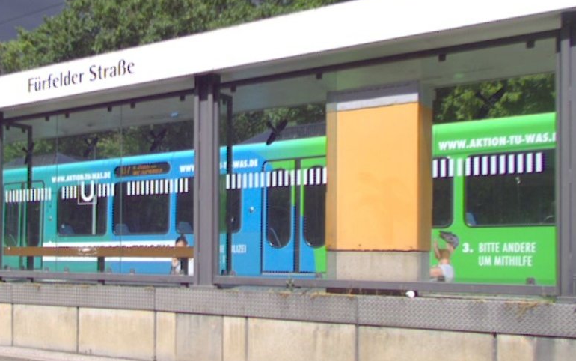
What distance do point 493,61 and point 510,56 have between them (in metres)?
0.31

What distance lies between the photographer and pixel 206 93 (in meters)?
8.32

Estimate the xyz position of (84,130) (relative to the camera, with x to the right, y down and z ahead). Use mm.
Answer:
(-3248, -798, 11684)

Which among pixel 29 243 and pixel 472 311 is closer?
pixel 472 311

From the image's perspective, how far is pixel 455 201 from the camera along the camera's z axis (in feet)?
23.2

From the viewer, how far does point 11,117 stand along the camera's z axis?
10.3 m

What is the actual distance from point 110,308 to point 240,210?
19.5ft

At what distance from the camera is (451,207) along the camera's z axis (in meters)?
7.10

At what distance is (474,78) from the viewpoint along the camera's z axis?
9.09 m

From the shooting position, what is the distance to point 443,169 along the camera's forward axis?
7.11 metres

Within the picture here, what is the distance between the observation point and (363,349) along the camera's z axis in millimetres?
7160

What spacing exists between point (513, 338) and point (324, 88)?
153 inches

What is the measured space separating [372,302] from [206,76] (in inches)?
118

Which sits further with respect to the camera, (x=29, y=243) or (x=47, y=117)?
(x=29, y=243)

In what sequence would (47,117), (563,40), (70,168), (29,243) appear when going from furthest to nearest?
(70,168) > (29,243) > (47,117) > (563,40)

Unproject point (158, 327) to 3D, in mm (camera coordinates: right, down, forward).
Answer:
(-1444, 1610, 8273)

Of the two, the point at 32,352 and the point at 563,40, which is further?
the point at 32,352

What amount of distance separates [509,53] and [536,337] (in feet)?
9.53

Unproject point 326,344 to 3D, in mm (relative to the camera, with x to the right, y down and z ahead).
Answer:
(358, 1543, 7339)

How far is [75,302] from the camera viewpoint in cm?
885

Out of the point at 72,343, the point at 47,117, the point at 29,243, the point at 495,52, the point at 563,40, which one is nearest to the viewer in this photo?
the point at 563,40

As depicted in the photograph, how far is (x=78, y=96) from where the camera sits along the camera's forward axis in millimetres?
9230

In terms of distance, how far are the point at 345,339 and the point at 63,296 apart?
12.0 feet
